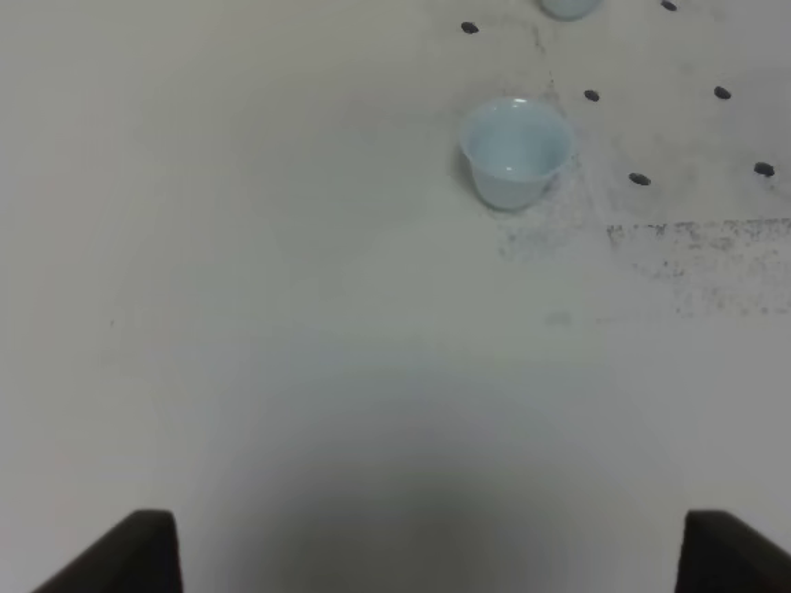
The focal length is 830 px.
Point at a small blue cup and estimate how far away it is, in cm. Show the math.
Position in the image: (514, 140)
Endpoints: (500, 99), (538, 199)
Apparent size = √((538 − 500)² + (199 − 99)²) = 107 px
Real size ≈ 5.6 cm
Depth = focal length × real size / apparent size = 830 × 5.6 / 107 = 43.4 cm
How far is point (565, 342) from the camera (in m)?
0.404
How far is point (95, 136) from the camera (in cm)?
47.2
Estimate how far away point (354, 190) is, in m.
0.455
